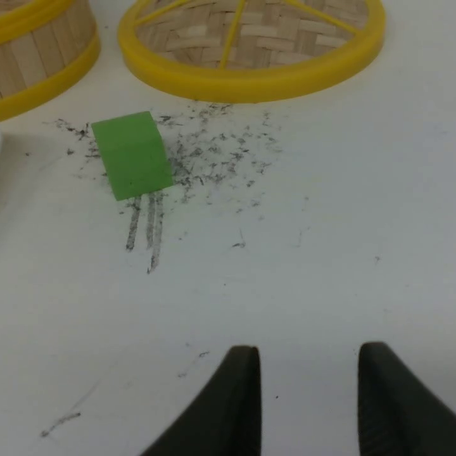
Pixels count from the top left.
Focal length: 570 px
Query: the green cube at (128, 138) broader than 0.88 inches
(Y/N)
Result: Y
